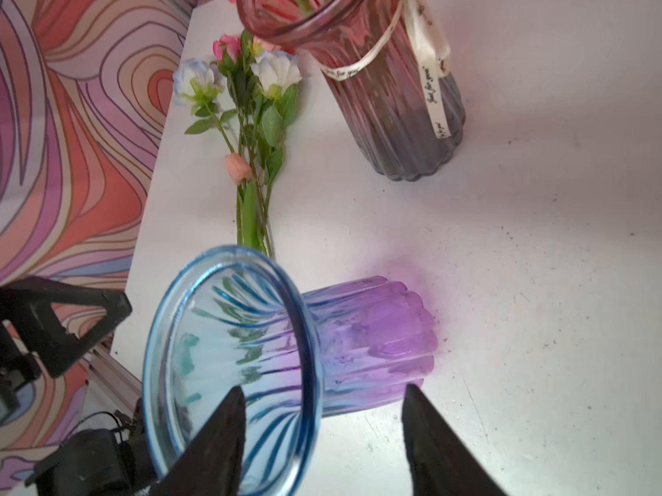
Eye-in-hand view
(1) Which 3D move takes the pale blue-white rose at (276, 69) to the vase at (379, 98), stated as camera left/right, up/down and forward/back distances? (in mm)
Solution: Right by 99 millimeters; down by 117 millimeters; back by 183 millimeters
(2) Which way must the cream ribbon at (426, 33) move to reach the pale blue-white rose at (276, 69), left or right?
Solution: Left
(3) Is the pale blue-white rose at (276, 69) thinner than 100 millimeters in width?
Solution: Yes
(4) The pale blue-white rose at (276, 69) is the goal; which way does the cream ribbon at (426, 33) move relative to the camera: farther or closer?
Solution: Farther
